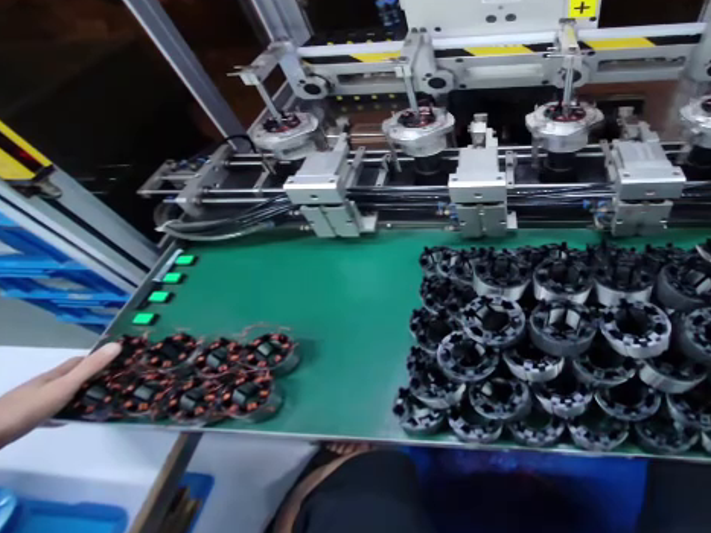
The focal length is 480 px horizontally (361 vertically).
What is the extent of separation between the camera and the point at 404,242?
668 millimetres

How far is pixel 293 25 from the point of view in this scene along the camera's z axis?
3.703ft

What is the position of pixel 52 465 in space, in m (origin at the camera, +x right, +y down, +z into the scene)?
(-0.329, 0.284, 0.694)

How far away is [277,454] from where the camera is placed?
1214 millimetres

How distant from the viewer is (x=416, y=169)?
65.1cm

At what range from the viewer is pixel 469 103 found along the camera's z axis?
2.430 feet

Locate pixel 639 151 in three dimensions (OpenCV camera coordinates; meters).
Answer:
(0.300, -0.157, 0.448)

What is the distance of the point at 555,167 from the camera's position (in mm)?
593

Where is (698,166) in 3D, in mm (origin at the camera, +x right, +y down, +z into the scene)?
(433, -161, 529)

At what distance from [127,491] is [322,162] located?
0.513m

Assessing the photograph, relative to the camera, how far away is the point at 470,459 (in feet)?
3.854

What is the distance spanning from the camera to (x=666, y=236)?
1.691 ft

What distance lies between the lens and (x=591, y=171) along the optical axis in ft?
2.083
